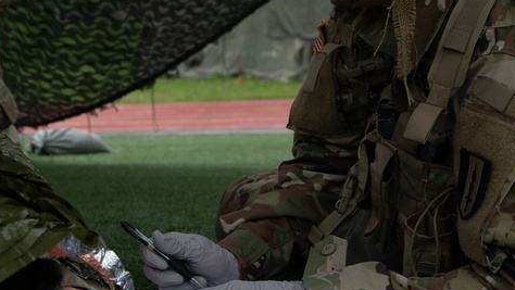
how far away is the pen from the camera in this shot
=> 1.45 meters
